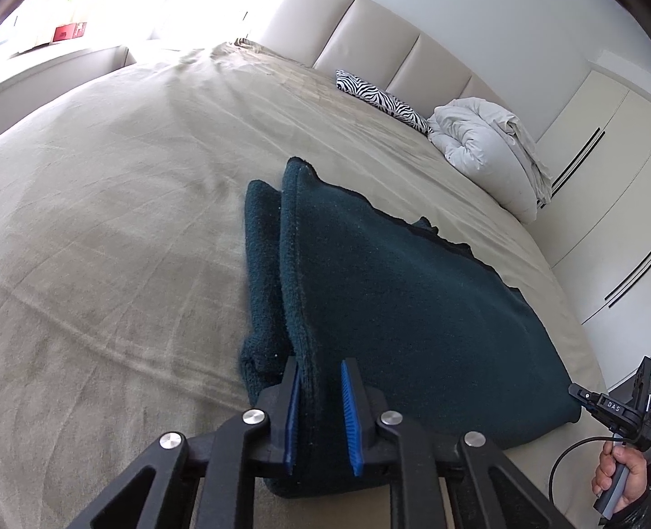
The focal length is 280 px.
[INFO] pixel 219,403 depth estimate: 4.3 inches.
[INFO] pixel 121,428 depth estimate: 3.0 inches.
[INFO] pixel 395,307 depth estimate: 7.7 inches.
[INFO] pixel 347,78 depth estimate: 50.4 inches.
